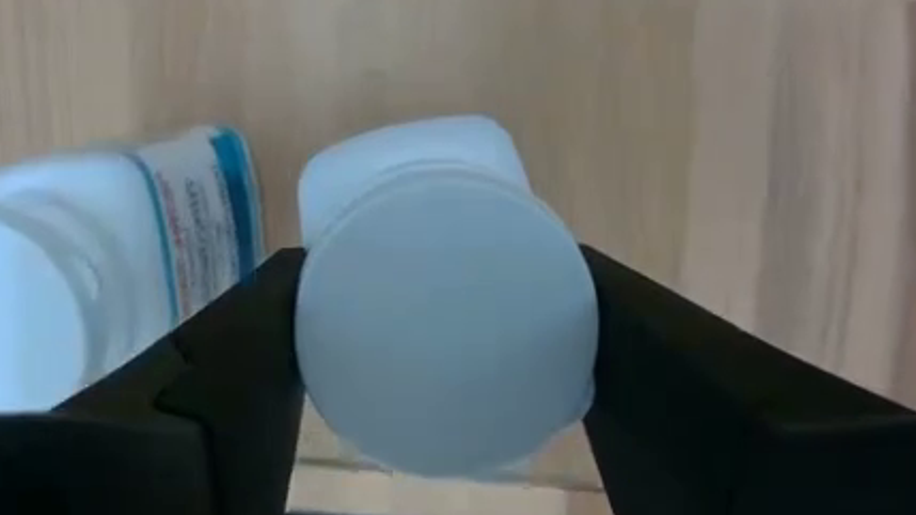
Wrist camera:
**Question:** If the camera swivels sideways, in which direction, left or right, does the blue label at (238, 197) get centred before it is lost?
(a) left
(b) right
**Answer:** a

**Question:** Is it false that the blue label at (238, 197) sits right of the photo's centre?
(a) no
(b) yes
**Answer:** b

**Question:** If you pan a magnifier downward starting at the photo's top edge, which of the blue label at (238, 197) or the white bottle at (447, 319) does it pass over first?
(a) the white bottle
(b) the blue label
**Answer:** b

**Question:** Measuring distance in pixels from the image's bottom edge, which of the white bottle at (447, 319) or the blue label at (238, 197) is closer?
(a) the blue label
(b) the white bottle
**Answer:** b

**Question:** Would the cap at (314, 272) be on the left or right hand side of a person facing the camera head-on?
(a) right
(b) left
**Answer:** a

